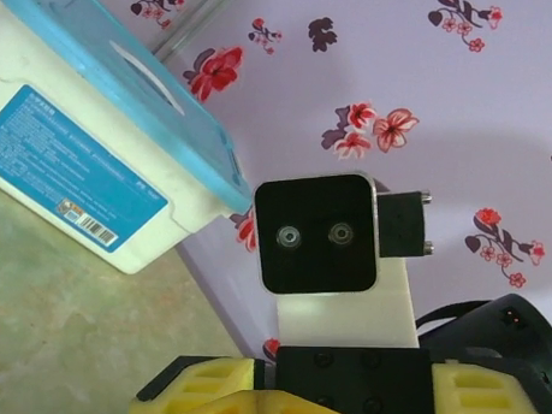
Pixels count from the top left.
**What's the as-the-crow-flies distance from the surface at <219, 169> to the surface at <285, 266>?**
369 millimetres.

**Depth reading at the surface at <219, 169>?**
523 millimetres.

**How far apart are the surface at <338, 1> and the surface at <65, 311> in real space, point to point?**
630 millimetres.

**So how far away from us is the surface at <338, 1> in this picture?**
788 millimetres.

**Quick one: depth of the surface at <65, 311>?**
445 millimetres.

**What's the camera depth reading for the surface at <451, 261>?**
687 millimetres.

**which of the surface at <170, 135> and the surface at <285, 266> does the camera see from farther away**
The surface at <170, 135>.

